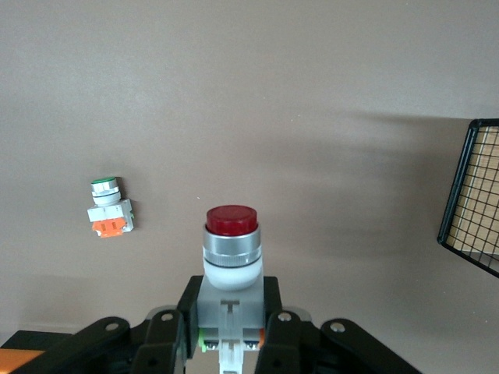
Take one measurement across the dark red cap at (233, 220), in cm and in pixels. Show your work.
Real size ≈ 2.2 cm
Edge pixels: (207, 220), (256, 220)
Size in the image = 256 - 207 = 49 px
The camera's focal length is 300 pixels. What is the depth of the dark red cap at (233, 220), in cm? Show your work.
Distance = focal length * real size / size in the image = 300 * 2.2 / 49 = 13.5 cm
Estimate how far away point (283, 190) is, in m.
0.359
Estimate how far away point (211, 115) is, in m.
0.335
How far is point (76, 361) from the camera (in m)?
0.092
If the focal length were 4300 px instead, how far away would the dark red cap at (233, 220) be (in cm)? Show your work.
Distance = focal length * real size / size in the image = 4300 * 2.2 / 49 = 193.1 cm
